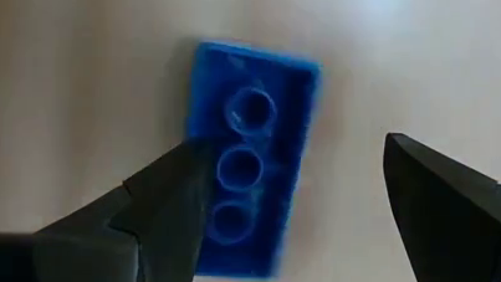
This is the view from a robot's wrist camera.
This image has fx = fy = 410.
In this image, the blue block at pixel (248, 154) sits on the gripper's left.
